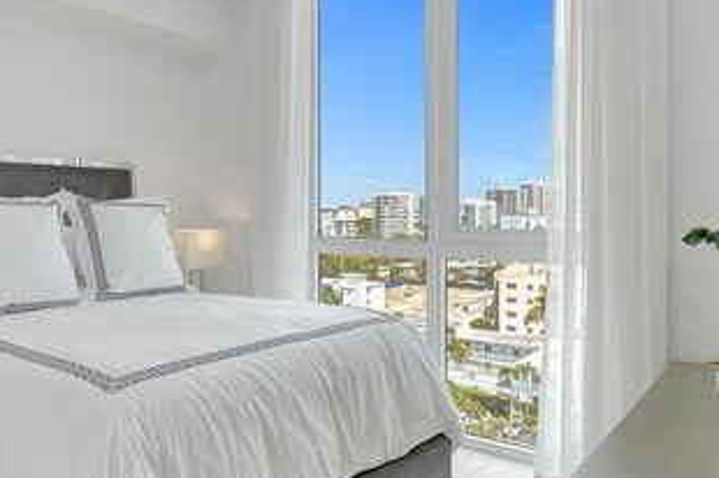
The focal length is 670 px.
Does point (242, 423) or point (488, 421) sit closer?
point (242, 423)

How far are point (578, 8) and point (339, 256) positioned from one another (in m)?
1.92

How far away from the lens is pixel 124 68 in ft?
13.2

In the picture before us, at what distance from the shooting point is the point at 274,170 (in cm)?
406

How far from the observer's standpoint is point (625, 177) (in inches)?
110

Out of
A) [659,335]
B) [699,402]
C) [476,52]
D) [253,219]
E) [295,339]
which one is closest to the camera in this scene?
[699,402]

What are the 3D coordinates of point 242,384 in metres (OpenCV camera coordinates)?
(-0.32, 0.39, 1.83)

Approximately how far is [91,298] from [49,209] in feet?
1.43

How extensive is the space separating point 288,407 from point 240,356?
0.66ft

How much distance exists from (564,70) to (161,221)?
2.07 metres

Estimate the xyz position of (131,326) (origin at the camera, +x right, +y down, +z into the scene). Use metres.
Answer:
(-0.79, 0.29, 2.30)

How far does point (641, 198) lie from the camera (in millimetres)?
2766

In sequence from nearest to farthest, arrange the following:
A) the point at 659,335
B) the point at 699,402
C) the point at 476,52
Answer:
the point at 699,402 < the point at 659,335 < the point at 476,52

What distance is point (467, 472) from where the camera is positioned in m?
3.22

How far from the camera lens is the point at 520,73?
3.30 meters

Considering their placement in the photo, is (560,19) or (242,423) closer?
(242,423)

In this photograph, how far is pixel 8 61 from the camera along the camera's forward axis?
343cm

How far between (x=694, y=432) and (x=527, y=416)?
2.03m

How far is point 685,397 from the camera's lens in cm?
173

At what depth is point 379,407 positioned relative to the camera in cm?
228

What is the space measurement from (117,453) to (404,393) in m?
1.18

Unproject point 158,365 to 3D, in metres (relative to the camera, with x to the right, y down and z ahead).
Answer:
(-0.54, 0.33, 1.79)
